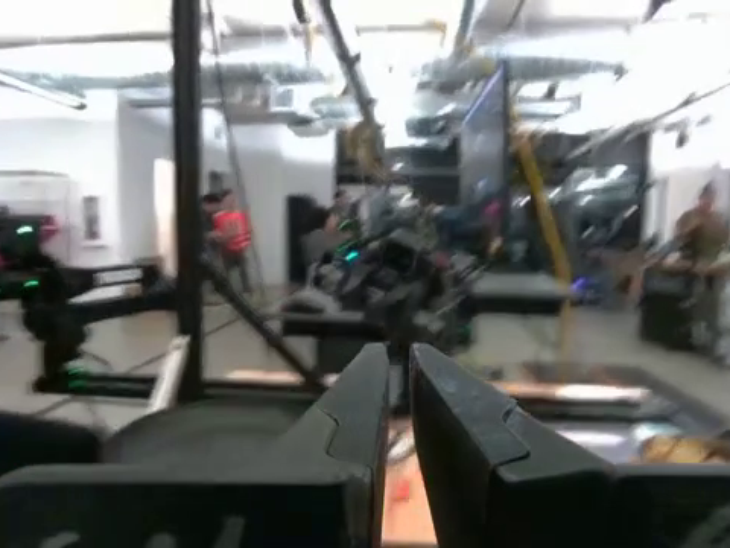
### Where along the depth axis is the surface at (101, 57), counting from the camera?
About 4.482m

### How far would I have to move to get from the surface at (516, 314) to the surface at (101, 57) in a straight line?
About 4.797m

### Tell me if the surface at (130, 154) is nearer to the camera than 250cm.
No

